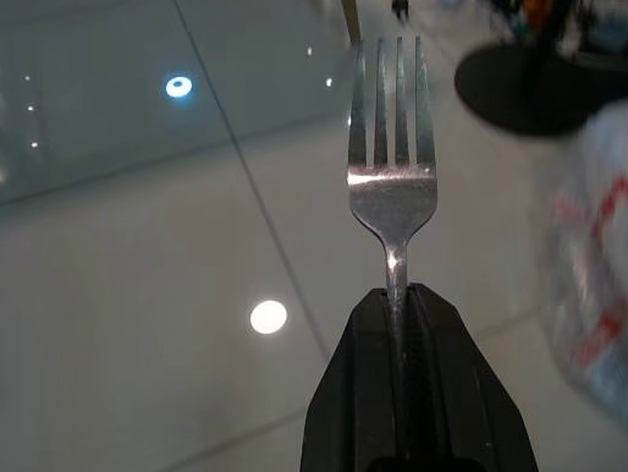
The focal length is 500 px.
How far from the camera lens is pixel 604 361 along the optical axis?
0.64m

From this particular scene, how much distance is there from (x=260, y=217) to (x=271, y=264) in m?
0.09

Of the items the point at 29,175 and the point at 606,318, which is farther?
the point at 29,175

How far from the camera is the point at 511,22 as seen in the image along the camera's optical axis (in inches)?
44.38

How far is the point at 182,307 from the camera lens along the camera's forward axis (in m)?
0.78

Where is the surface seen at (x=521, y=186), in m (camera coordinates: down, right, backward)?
(-0.088, 0.367, -0.867)

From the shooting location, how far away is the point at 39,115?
1.00 m

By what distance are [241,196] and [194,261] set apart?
138mm

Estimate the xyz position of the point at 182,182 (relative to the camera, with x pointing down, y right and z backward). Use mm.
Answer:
(-92, -227, -883)

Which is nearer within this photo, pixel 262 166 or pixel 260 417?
pixel 260 417

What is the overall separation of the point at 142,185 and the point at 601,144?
0.72 m

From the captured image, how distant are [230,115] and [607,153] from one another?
2.140ft

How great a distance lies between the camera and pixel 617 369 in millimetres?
634

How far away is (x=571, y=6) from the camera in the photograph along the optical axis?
0.86 meters

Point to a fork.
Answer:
[392,168]

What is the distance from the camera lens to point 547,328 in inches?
28.06

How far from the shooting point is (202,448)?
2.128ft
